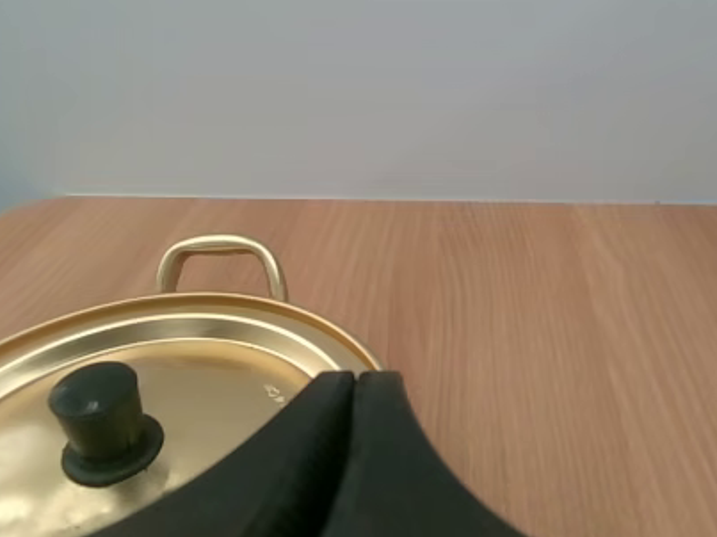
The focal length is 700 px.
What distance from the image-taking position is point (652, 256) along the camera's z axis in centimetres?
41.6

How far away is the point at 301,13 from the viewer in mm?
443

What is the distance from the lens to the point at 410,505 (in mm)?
73

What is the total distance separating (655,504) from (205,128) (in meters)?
0.38

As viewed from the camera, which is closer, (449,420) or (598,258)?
(449,420)

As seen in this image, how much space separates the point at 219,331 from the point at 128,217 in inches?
10.45

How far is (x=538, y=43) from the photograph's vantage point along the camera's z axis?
16.89 inches

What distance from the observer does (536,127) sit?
0.46 metres

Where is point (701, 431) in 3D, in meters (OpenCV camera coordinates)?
(0.152, 0.072, 0.295)

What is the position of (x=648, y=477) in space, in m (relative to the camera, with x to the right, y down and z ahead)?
(0.119, 0.086, 0.278)

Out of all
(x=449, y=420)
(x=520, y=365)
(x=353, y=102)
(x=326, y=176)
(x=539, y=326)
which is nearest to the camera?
(x=449, y=420)

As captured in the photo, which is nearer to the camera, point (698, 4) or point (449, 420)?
point (449, 420)

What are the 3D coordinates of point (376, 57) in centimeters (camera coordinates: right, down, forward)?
(1.2, -13.9, 45.1)

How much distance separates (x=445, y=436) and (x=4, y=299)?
276 mm

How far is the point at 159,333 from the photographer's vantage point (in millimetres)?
276

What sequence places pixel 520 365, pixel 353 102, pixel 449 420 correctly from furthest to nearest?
pixel 353 102 → pixel 520 365 → pixel 449 420

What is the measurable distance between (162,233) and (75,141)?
0.354ft

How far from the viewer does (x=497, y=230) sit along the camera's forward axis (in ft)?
1.50

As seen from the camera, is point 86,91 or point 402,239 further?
point 86,91

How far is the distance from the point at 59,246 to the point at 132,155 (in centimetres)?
8.7

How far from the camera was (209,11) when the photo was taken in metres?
0.45

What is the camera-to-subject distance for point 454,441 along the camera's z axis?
1.001 feet

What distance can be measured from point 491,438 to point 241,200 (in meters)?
0.29
